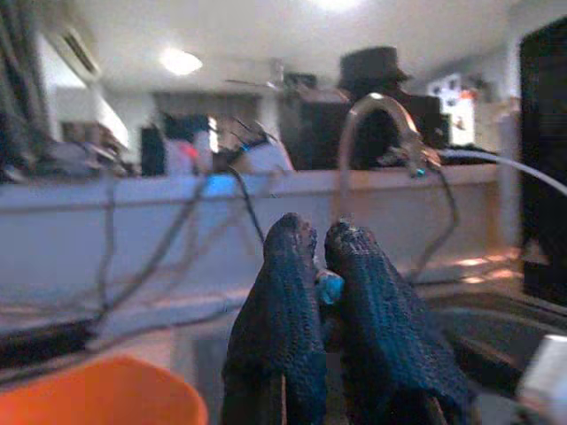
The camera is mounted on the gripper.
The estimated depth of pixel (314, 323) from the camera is 62mm.
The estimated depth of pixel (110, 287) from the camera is 524mm.
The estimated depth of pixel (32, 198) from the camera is 486mm.
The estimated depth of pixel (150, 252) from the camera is 543mm.
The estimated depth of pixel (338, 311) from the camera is 72mm.
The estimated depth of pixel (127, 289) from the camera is 538mm.
